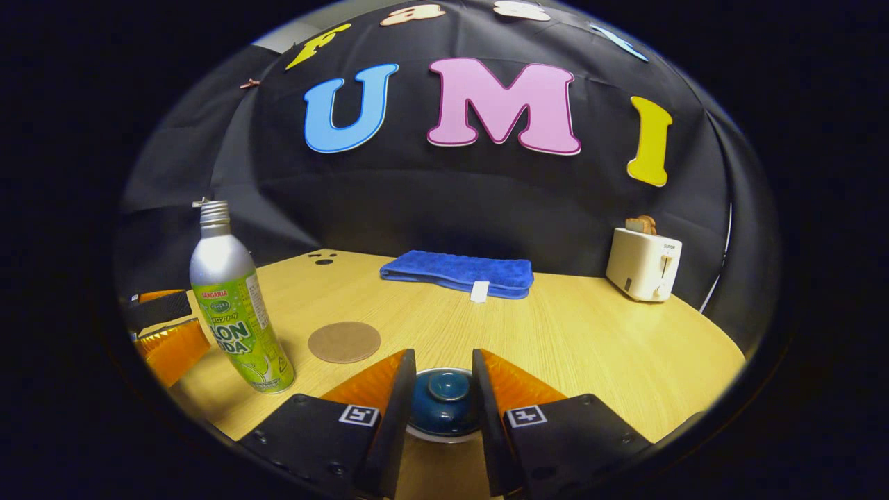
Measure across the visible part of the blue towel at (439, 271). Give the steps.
Real span: about 35.3 cm
Edges: (382, 267), (532, 280)
Span in the image = sqrt((532 - 382)^2 + (280 - 267)^2) = 151 px
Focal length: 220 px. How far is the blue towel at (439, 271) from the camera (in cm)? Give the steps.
Depth = focal length * real span / span in the image = 220 * 35.3 / 151 = 51.4 cm
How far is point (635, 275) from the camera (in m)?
0.360
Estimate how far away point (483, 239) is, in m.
0.591
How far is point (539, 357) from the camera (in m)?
0.233
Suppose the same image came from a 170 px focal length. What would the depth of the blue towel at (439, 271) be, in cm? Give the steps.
Depth = focal length * real span / span in the image = 170 * 35.3 / 151 = 39.7 cm
